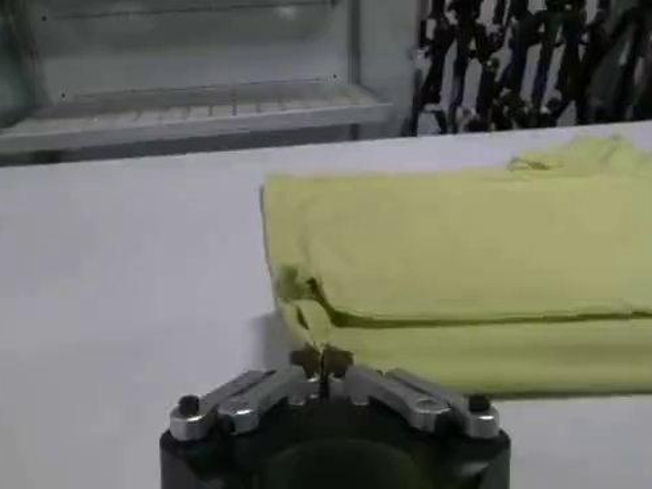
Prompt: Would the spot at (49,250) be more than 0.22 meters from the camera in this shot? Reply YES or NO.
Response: YES.

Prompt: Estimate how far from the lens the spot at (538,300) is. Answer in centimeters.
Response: About 27.5 centimeters.

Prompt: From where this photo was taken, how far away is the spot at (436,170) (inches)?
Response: About 18.6 inches.

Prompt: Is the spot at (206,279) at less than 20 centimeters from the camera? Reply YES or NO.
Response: NO.

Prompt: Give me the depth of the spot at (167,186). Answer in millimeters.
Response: About 458 millimeters.

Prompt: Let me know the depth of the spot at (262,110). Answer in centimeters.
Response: About 105.6 centimeters.

